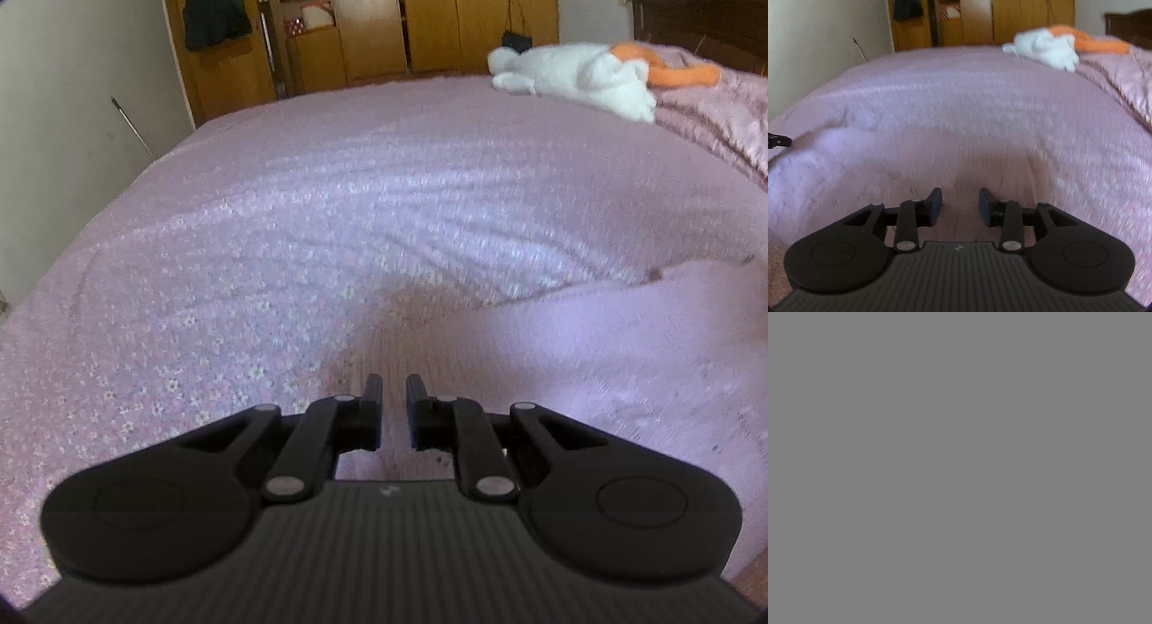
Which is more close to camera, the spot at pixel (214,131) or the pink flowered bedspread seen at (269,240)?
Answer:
the pink flowered bedspread seen at (269,240)
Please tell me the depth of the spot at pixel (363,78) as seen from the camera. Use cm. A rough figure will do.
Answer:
206 cm
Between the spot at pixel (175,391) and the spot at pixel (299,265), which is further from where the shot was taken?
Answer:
the spot at pixel (299,265)
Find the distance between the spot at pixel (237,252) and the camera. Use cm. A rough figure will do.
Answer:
33 cm
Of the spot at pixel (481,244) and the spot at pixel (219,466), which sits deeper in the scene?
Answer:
the spot at pixel (481,244)
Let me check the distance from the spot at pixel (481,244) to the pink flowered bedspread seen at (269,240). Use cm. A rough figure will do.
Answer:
20 cm
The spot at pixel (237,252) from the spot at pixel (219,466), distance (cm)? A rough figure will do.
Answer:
30 cm
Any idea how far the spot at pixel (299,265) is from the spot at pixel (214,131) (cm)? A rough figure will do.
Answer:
81 cm
